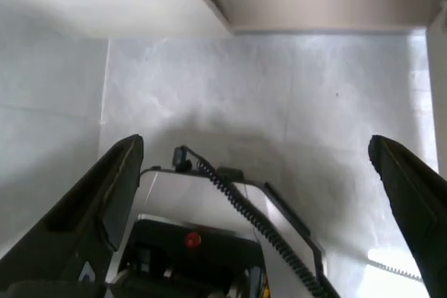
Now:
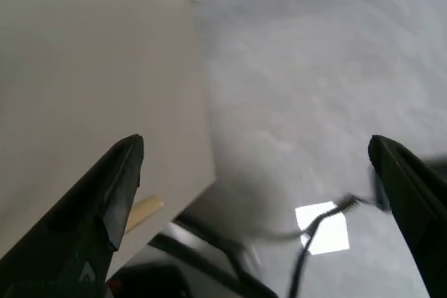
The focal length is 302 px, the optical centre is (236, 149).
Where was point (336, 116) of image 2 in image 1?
out of view
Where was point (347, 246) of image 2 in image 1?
out of view
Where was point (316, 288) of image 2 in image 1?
out of view
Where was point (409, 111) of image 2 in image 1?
out of view
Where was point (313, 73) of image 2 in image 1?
out of view
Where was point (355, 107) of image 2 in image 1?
out of view
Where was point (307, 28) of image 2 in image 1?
out of view
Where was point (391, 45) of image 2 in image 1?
out of view
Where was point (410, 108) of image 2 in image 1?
out of view
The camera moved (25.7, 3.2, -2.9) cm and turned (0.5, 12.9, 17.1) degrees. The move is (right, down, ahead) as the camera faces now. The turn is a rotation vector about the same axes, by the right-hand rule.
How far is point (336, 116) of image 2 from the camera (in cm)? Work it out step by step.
In image 1: out of view, so can't triangulate
Estimated depth ≈ 72.9 cm
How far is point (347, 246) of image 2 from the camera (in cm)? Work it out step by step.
In image 1: out of view, so can't triangulate
Estimated depth ≈ 76.2 cm
